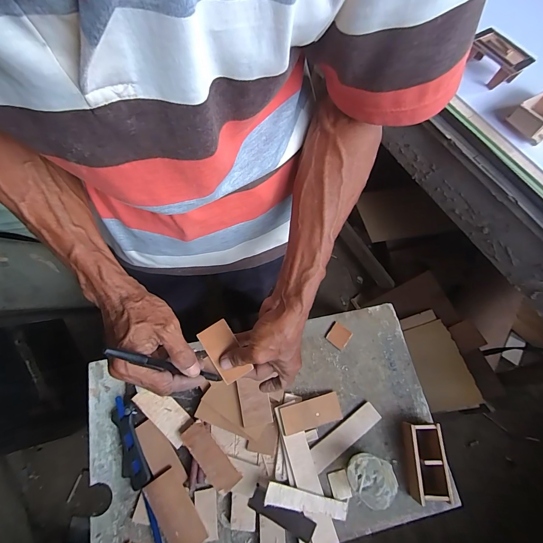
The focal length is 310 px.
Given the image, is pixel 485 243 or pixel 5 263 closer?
pixel 485 243

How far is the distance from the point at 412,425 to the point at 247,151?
1.628ft

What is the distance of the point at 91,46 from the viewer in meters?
0.140

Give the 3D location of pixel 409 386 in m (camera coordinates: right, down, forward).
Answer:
(0.252, 0.210, 0.562)

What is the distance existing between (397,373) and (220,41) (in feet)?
1.884

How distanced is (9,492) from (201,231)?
3.406 ft

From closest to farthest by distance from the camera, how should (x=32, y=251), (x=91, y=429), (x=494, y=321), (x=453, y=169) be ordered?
(x=91, y=429), (x=453, y=169), (x=32, y=251), (x=494, y=321)

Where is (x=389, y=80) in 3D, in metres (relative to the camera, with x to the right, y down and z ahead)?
(0.087, -0.140, 0.225)

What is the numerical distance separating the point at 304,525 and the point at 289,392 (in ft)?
0.606

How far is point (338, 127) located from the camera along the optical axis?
30.2 centimetres

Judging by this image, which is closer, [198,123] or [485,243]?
[198,123]

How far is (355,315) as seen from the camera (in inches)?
23.76

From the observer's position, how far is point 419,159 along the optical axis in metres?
0.709

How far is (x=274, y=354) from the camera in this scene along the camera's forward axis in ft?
1.087

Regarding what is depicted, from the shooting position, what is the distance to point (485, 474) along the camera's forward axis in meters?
1.020

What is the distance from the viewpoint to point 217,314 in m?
0.726

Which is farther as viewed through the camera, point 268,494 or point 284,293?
point 268,494

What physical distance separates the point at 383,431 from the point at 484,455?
0.814m

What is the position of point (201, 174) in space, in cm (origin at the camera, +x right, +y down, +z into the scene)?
(-5.6, -7.7, 24.5)

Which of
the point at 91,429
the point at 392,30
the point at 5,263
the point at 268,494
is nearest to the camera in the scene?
the point at 392,30

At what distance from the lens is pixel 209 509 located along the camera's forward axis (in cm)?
47.1

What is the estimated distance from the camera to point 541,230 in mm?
556

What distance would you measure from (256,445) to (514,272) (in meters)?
0.622
